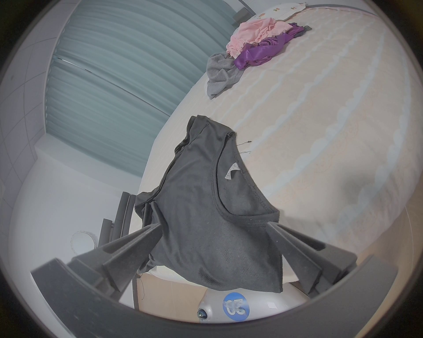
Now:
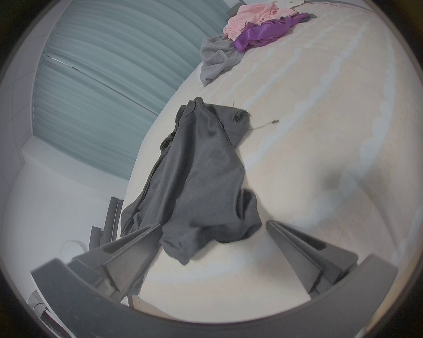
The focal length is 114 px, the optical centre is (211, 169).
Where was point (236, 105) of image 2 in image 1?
[229, 124]
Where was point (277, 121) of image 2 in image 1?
[251, 141]
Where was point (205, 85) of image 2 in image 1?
[211, 98]
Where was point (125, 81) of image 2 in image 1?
[137, 84]
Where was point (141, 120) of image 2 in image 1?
[153, 121]
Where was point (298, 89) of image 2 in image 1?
[269, 116]
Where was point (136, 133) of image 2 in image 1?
[148, 132]
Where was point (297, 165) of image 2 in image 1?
[255, 169]
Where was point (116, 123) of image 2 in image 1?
[129, 123]
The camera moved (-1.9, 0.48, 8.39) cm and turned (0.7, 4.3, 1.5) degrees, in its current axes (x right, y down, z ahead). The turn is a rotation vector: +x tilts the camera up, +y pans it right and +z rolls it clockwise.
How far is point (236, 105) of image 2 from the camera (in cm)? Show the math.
Same point in image 1: (229, 124)
Lens distortion: too large to triangulate
Estimated depth ≈ 16.9 cm
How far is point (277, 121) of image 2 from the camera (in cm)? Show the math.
Same point in image 1: (251, 141)
Lens distortion: too large to triangulate
Estimated depth ≈ 10.7 cm
